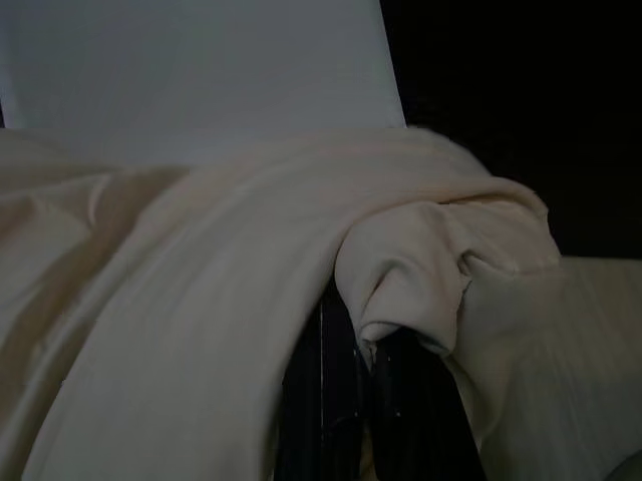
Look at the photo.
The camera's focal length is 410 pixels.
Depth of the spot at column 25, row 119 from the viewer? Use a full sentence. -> The camera's distance to the spot at column 25, row 119 comes out to 0.360 m.
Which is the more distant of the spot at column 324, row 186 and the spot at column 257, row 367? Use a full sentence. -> Depth comparison of the spot at column 324, row 186 and the spot at column 257, row 367: the farther is the spot at column 324, row 186.
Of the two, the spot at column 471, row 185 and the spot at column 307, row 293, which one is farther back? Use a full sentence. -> Between the spot at column 471, row 185 and the spot at column 307, row 293, the more distant from the lens is the spot at column 471, row 185.
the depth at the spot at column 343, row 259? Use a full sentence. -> The image puts the spot at column 343, row 259 at a depth of 0.090 m.
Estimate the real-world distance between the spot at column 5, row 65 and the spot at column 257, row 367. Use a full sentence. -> The Euclidean distance from the spot at column 5, row 65 to the spot at column 257, row 367 measures 0.441 m.
